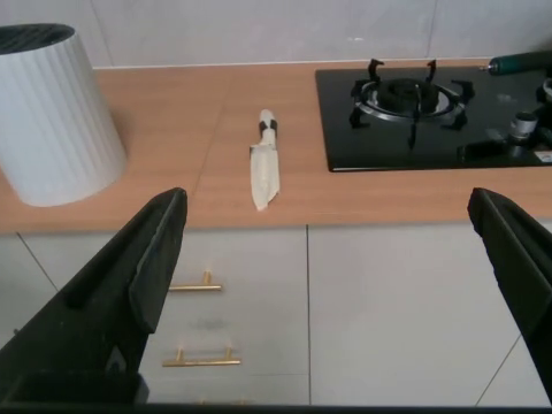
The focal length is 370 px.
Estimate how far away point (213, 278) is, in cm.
54.1
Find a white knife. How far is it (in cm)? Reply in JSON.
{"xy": [265, 156], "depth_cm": 54.2}
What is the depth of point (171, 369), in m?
0.779
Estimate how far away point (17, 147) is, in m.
0.417
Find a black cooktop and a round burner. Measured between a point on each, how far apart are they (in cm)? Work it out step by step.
Black cooktop: pixel (388, 144), depth ~ 57.8 cm
Round burner: pixel (403, 93), depth ~ 66.4 cm
Difference in the image plane ~ 11.6 cm
Depth difference = 66.4 - 57.8 = 8.6 cm
Distance = sqrt(difference in the image plane**2 + depth difference**2) = sqrt(11.6**2 + 8.6**2) = 14.4 cm
